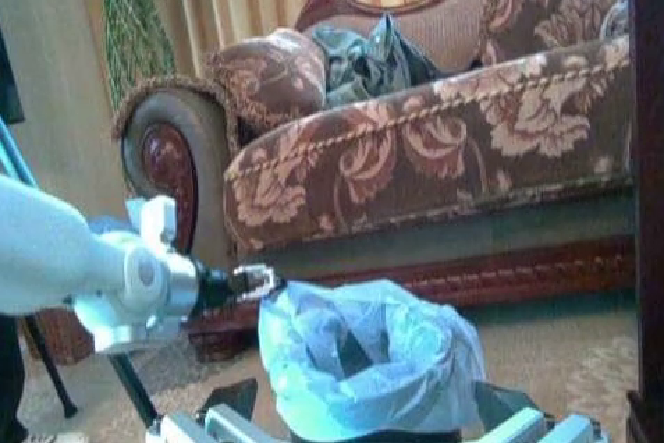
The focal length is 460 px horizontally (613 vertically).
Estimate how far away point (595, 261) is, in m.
0.992
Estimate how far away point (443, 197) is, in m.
0.967
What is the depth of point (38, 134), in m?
2.456
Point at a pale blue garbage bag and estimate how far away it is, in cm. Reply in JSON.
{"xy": [357, 337], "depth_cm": 64.0}
